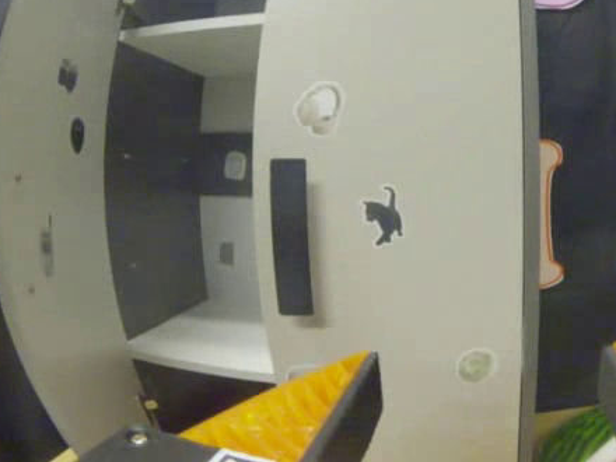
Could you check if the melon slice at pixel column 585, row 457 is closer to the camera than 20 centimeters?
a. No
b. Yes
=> a
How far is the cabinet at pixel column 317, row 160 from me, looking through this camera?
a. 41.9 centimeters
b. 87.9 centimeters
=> a
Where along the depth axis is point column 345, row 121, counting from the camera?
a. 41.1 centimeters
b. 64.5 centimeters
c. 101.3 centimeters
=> a
